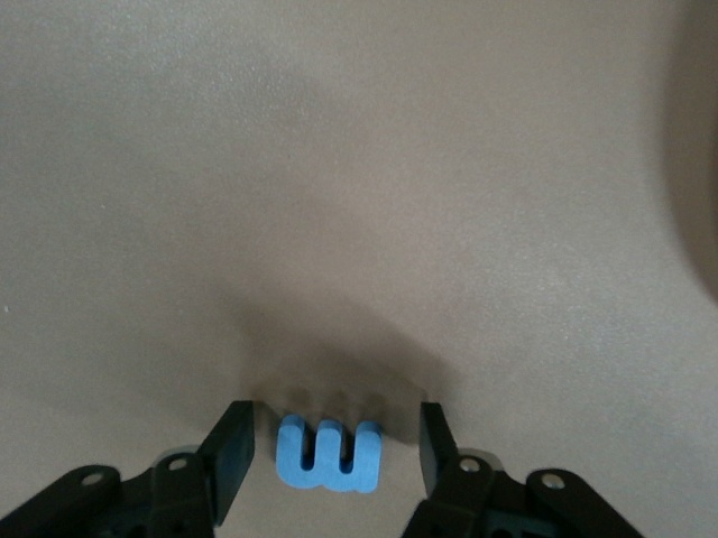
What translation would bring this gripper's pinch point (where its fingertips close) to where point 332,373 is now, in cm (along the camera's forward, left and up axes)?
(-1.1, 0.0, 2.7)

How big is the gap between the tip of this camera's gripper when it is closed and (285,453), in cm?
2.2

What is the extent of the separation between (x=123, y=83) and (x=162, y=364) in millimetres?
94

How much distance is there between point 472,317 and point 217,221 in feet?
0.305

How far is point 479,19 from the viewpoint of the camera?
0.135 metres

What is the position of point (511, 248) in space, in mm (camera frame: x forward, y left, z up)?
(147, -50, 9)

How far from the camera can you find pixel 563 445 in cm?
15.8

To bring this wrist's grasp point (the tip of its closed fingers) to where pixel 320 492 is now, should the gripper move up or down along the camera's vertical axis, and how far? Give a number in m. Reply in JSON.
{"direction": "down", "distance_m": 0.019}

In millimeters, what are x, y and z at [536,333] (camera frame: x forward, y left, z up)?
(152, -61, -21)

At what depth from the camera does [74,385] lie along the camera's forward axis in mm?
154

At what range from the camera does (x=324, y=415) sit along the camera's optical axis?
0.156 meters

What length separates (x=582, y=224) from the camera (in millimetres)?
145

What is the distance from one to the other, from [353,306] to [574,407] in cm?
8.8

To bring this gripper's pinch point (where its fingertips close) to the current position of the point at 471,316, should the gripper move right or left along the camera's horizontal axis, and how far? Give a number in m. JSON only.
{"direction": "right", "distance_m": 0.048}

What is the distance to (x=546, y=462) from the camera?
16.0 cm

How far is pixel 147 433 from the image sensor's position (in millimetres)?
157

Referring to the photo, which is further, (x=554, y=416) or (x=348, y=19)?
(x=554, y=416)

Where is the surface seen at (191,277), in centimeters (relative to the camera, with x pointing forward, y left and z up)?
(14.8, 5.8, -0.1)

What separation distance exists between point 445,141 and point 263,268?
0.074m

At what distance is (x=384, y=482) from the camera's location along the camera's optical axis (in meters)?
0.161

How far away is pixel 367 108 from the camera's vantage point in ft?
0.457

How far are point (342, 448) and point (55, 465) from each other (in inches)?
4.19
